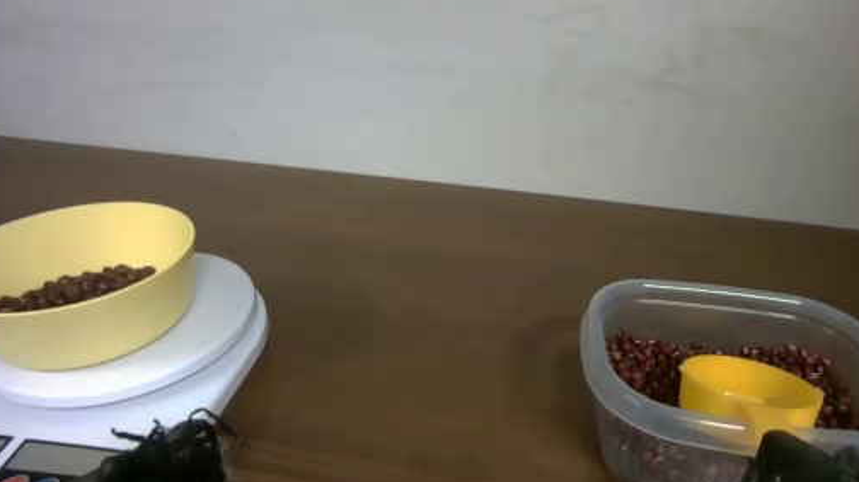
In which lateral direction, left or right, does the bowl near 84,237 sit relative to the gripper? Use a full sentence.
The side of the gripper that the bowl near 84,237 is on is the left.
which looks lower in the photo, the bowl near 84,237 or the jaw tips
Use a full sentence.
In the photo, the jaw tips appear lower than the bowl near 84,237.
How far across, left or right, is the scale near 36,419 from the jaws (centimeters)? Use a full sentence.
The horizontal offset in the image from the tool tip to the scale near 36,419 is 22.7 centimeters to the left.
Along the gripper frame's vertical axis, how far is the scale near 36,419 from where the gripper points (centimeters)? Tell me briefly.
It's 11.8 centimeters down.
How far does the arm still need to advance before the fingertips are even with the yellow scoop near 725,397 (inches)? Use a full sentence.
The approach-axis offset between the TCP and the yellow scoop near 725,397 is 5.3 inches.
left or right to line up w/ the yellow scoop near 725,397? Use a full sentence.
From the hand's current position, the yellow scoop near 725,397 is to the right.
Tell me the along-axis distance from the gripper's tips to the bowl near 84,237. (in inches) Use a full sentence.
Depth-wise, along the approach, the bowl near 84,237 lies in front of the fingers by 9.5 inches.
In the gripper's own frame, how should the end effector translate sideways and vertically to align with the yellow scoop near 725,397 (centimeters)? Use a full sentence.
It's 10.9 centimeters to the right and 9.8 centimeters down in the gripper's frame.
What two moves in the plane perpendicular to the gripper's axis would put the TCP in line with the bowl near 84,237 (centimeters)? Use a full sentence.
It's 25.6 centimeters to the left and 6.3 centimeters down in the gripper's frame.
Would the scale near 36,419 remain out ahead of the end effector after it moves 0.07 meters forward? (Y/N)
Y
